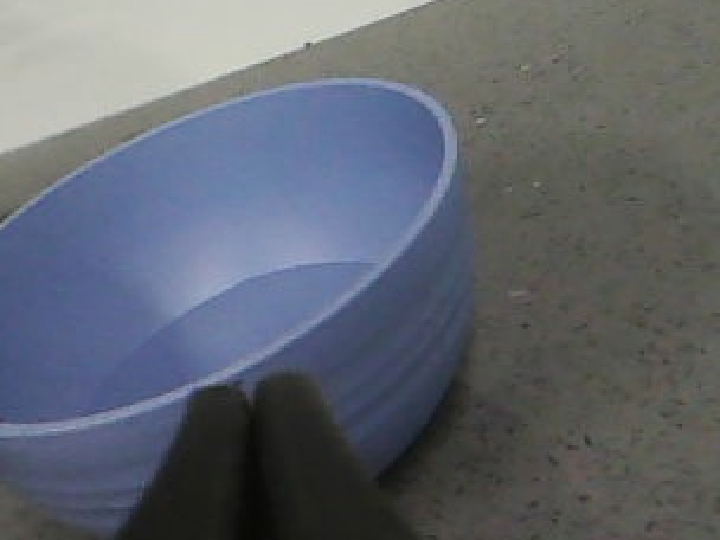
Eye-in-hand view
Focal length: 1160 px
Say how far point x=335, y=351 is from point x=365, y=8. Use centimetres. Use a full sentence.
A string stretched from point x=335, y=351 to point x=365, y=8 would measure 39 cm.

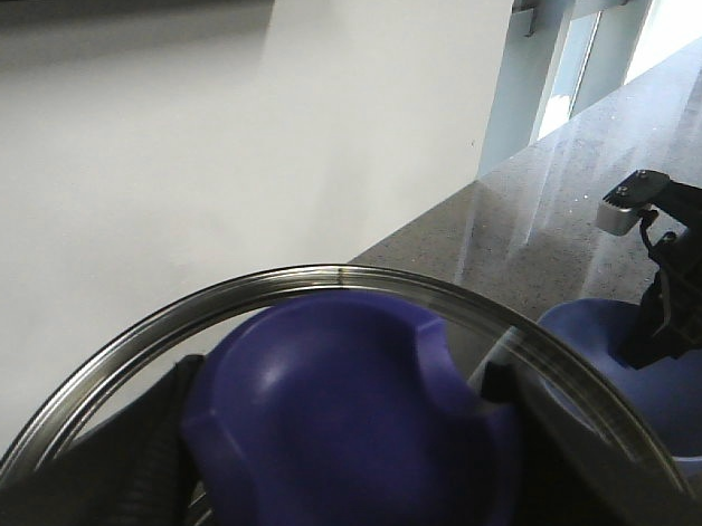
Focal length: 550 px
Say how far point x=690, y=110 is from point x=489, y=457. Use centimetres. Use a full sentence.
A string stretched from point x=690, y=110 to point x=489, y=457 would measure 121 cm.

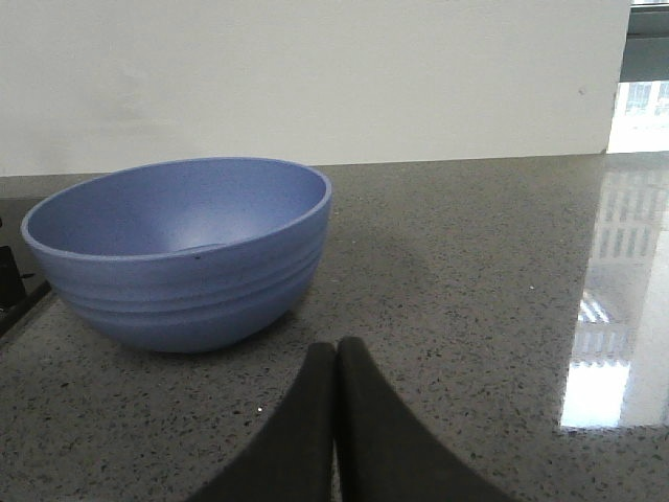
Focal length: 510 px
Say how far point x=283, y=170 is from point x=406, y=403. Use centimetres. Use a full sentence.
A string stretched from point x=283, y=170 to point x=406, y=403 would measure 16 cm.

